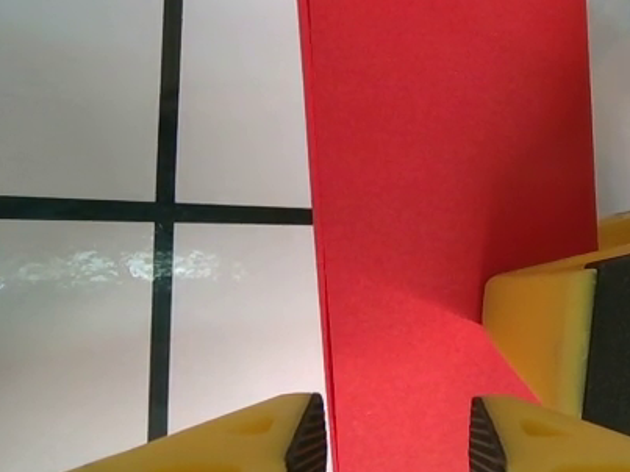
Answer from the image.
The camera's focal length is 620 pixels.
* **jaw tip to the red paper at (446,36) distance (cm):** 9.6
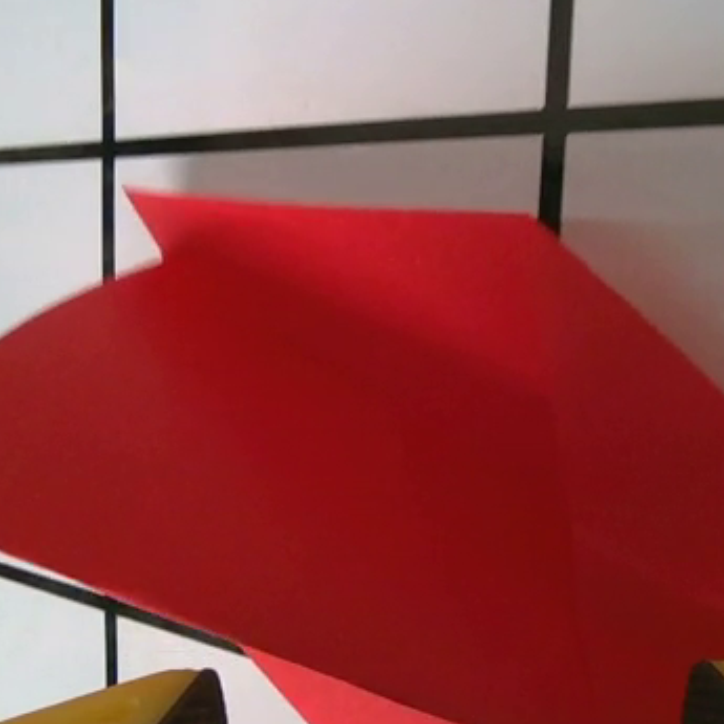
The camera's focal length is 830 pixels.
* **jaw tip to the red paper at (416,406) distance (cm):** 5.8
